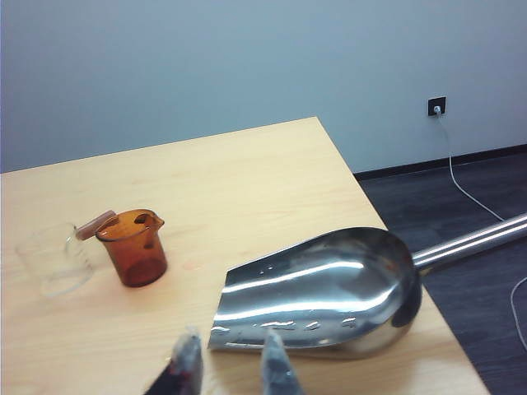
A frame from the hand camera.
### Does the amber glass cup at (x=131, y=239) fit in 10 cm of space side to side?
yep

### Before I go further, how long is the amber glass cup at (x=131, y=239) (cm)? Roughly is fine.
8 cm

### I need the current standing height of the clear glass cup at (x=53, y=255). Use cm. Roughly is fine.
5 cm

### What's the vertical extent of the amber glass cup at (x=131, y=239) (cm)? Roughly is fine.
6 cm

